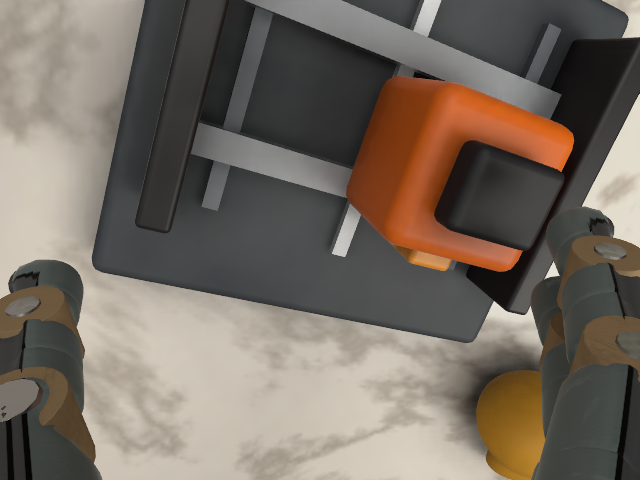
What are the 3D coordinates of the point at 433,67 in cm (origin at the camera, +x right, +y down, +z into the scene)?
(4.1, -6.2, 17.1)

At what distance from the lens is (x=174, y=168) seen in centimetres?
14.0

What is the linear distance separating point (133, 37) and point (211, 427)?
184 mm

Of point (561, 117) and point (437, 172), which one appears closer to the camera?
point (437, 172)

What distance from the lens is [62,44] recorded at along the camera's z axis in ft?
0.555

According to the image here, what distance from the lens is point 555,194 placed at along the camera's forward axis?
0.132 metres

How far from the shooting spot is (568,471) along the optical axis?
2.11 inches

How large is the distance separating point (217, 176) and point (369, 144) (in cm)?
5.6

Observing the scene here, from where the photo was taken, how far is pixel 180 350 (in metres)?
0.223

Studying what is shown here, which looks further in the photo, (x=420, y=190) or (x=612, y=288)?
(x=420, y=190)

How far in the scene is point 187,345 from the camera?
0.223 metres

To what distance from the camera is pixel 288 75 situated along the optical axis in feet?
0.557

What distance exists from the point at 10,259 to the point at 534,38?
0.226 metres

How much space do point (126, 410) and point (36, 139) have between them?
13.1cm

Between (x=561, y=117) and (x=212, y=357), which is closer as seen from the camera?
(x=561, y=117)

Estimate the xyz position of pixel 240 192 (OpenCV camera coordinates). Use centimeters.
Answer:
(-3.0, -1.8, 18.1)

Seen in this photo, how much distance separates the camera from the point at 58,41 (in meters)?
0.169

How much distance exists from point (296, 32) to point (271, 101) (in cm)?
2.5

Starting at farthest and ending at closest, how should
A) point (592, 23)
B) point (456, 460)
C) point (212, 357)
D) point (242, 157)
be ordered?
point (456, 460), point (212, 357), point (592, 23), point (242, 157)

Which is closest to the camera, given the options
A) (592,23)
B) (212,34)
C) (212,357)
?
(212,34)

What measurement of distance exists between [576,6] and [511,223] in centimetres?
11.1

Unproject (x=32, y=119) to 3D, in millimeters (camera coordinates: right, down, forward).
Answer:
(-106, -45, 175)

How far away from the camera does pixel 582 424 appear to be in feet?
0.192
